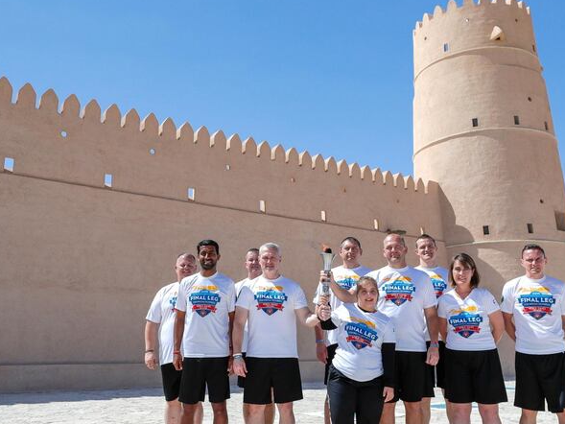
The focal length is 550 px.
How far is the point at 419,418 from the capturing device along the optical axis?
3.42 m

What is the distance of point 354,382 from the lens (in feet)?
10.5

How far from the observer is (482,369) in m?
3.44

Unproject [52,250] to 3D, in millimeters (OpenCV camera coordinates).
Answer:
(-3945, 668, 9425)

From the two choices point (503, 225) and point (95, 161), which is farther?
point (503, 225)

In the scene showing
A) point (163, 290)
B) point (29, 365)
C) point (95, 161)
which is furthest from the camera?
point (95, 161)

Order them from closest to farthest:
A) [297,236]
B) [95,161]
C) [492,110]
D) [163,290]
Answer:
[163,290] < [95,161] < [297,236] < [492,110]

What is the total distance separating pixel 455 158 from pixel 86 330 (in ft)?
34.3

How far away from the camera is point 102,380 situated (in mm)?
9042

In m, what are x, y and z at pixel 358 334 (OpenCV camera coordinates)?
(0.45, 0.73, 3.26)

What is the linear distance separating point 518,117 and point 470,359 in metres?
13.0

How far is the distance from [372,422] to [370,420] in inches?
0.6

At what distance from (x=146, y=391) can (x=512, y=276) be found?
9536 millimetres

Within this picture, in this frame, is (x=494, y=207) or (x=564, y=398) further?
(x=494, y=207)

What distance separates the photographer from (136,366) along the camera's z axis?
9504 millimetres

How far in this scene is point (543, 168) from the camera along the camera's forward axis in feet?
48.6

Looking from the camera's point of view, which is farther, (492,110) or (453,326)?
(492,110)

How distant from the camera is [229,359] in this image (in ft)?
11.9

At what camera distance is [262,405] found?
11.1 feet

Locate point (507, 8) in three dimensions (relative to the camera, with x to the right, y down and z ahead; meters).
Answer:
(6.44, -5.82, 15.85)

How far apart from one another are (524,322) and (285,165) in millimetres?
9597

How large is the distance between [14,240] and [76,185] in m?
1.45

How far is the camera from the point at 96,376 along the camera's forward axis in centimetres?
900
